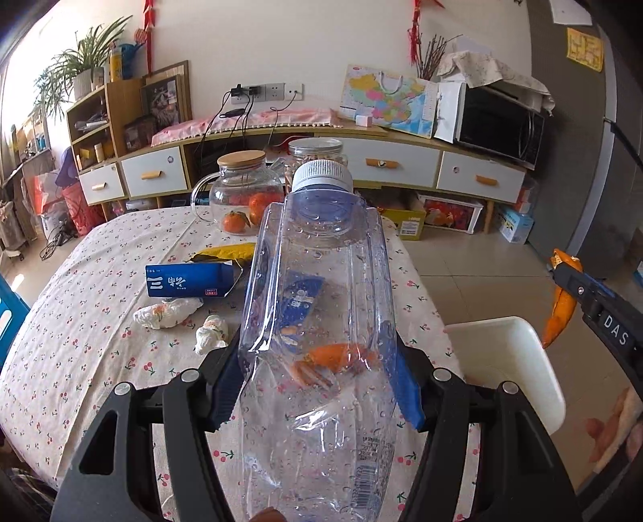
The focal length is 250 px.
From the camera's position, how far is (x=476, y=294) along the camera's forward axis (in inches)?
28.94

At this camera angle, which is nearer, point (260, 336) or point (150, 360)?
point (260, 336)

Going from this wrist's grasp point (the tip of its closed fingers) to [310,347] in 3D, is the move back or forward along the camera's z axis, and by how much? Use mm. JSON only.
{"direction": "back", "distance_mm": 48}

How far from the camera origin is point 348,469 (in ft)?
0.22

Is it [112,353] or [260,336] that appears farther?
[112,353]

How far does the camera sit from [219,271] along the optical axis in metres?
0.26

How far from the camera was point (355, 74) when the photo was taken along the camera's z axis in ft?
2.79

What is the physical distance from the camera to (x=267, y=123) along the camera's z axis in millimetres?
807

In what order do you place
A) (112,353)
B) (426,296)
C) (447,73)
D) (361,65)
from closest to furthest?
(112,353)
(426,296)
(447,73)
(361,65)

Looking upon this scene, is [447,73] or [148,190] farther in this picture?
[148,190]

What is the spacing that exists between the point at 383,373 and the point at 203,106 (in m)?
1.34

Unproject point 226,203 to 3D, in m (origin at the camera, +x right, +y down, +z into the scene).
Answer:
(-0.153, -0.106, 0.391)

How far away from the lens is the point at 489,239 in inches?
39.99

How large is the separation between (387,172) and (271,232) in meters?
0.91

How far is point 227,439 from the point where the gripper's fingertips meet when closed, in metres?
0.15

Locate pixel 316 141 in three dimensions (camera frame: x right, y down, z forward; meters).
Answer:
(0.000, -0.197, 0.358)

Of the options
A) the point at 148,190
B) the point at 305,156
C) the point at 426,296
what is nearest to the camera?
the point at 426,296

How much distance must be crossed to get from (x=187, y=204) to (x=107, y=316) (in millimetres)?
860

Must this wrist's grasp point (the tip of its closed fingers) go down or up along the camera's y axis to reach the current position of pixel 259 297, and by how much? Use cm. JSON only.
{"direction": "up", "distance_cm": 2.3}

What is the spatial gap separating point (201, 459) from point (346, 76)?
122.0 cm

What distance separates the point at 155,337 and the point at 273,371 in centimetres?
25.2

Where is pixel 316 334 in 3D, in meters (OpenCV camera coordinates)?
(0.000, 0.024, 0.084)

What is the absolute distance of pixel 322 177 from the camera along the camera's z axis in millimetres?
114

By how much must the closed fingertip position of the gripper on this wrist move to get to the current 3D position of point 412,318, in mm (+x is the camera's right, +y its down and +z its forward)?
(117, 30, 153)

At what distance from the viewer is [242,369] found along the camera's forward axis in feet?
0.29

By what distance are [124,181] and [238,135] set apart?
0.66 meters

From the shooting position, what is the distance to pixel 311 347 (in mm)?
83
